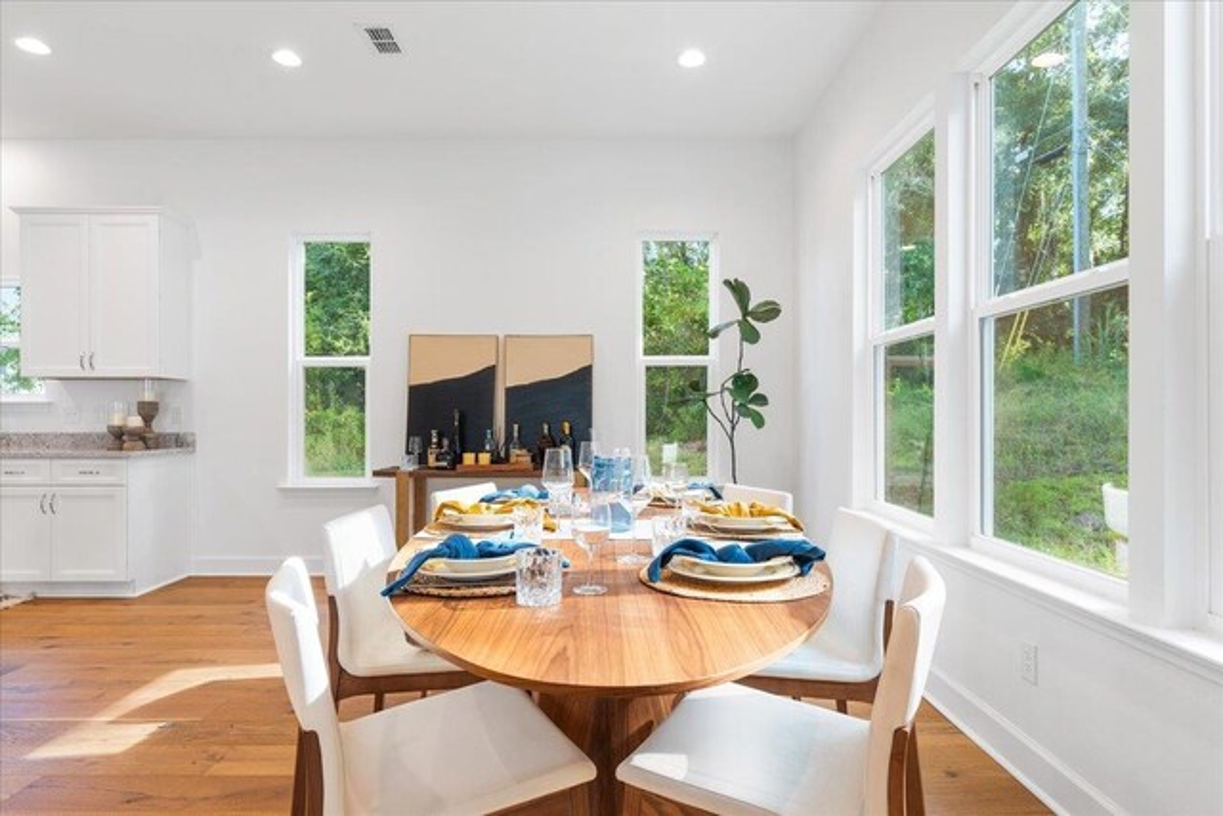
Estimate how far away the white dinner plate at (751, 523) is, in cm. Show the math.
Opposite edges: (691, 523), (794, 527)
Physical size ≈ 28.6 cm
Apparent size = √((794 - 691)² + (527 - 523)²) = 103 px
Focal length ≈ 670 px
Depth = focal length · physical size / apparent size = 670 · 28.6 / 103 = 186.0 cm
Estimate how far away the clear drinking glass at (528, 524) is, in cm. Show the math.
Opposite edges: (528, 504), (528, 542)
Physical size ≈ 9.9 cm
Apparent size = 542 - 504 = 38 px
Depth = focal length · physical size / apparent size = 670 · 9.9 / 38 = 174.6 cm
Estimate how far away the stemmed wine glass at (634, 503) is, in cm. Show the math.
Opposite edges: (634, 455), (628, 566)
Physical size ≈ 37.7 cm
Apparent size = √((634 - 628)² + (566 - 455)²) = 111 px
Depth = focal length · physical size / apparent size = 670 · 37.7 / 111 = 227.6 cm
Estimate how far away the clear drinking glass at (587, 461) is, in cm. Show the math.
Opposite edges: (590, 440), (585, 485)
Physical size ≈ 17.1 cm
Apparent size = √((590 - 585)² + (485 - 440)²) = 45 px
Depth = focal length · physical size / apparent size = 670 · 17.1 / 45 = 254.6 cm
